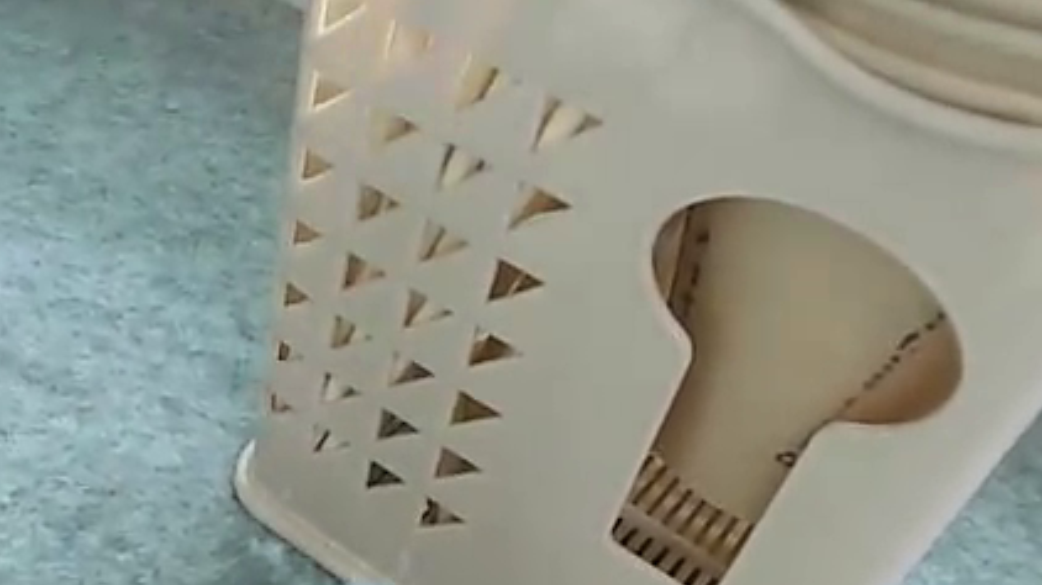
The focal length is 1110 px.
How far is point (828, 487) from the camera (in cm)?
18.0
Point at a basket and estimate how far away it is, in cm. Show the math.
Location: (554, 322)
Edge pixels: (284, 215), (962, 503)
Size in the image = √((962 - 284)² + (503 - 215)²) = 737 px
True size ≈ 13.4 cm
Distance from the camera = focal length · true size / size in the image = 1110 · 13.4 / 737 = 20.2 cm
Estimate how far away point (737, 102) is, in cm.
15.8
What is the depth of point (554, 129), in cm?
17.9
